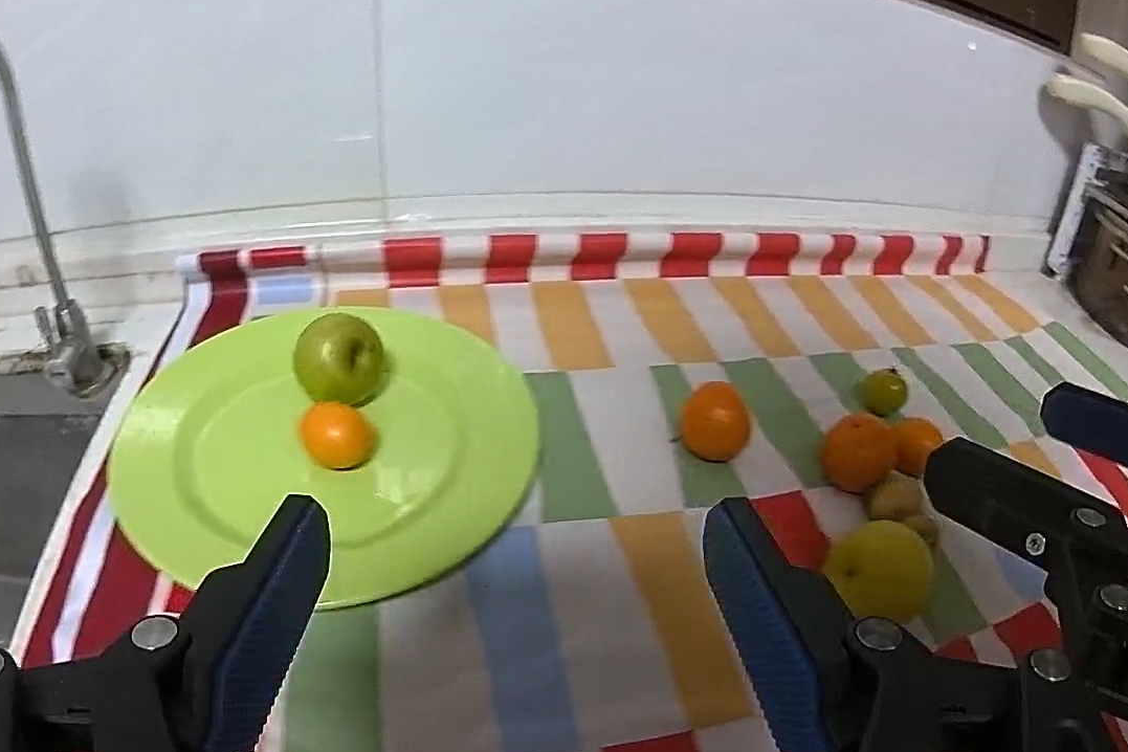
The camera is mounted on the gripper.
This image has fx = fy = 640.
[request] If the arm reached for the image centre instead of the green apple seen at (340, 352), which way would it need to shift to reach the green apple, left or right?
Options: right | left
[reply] left
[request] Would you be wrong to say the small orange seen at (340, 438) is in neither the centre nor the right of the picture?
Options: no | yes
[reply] no
